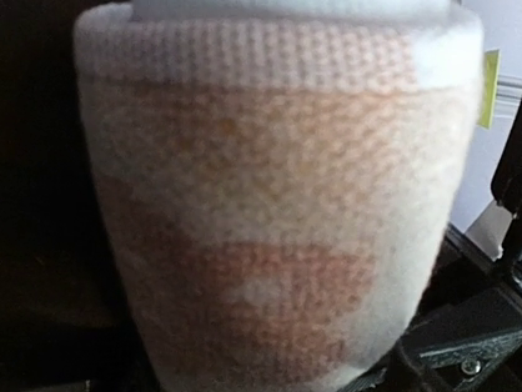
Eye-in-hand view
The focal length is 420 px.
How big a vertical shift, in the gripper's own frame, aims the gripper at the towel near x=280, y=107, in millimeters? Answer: 72 millimetres up
